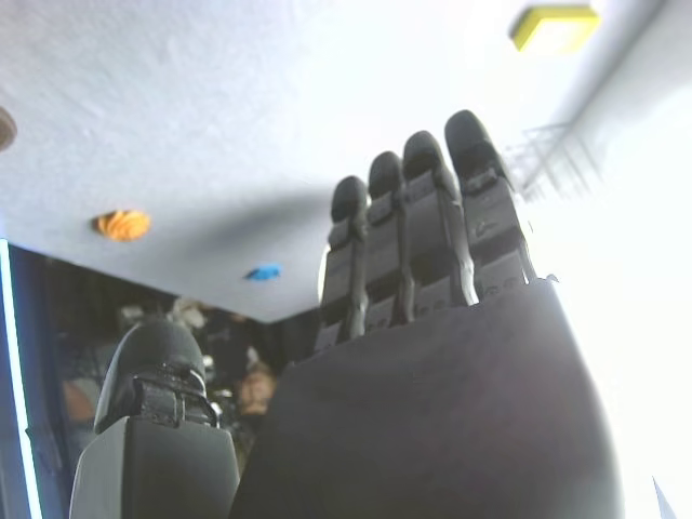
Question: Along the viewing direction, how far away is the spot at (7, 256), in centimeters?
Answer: 51.9 cm

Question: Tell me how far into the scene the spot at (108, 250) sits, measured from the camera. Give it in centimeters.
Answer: 37.2 cm

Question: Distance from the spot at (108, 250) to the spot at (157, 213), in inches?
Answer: 3.1 in

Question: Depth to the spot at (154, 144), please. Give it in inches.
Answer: 10.3 in

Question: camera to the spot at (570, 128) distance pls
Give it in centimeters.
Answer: 54.7 cm

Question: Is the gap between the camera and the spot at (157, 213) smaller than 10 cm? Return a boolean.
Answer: False

